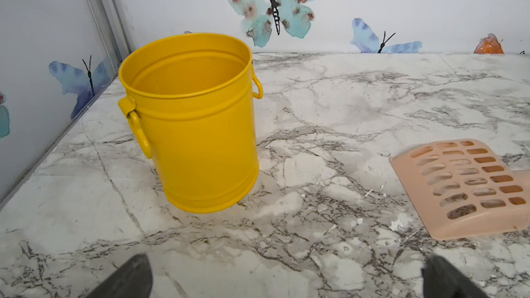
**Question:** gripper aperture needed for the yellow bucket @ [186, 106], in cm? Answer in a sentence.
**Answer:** The yellow bucket @ [186, 106] has a width of 8.6 cm.

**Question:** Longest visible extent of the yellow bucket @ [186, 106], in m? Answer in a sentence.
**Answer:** Taking its longest dimension, the yellow bucket @ [186, 106] measures about 0.144 m.

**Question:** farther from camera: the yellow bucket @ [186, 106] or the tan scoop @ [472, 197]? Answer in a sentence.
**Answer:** Comparing how far the yellow bucket @ [186, 106] and the tan scoop @ [472, 197] are from the camera, the farther is the tan scoop.

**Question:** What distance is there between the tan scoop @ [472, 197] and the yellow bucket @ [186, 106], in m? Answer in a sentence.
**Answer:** The real-world distance between the tan scoop @ [472, 197] and the yellow bucket @ [186, 106] is approximately 0.234 m.

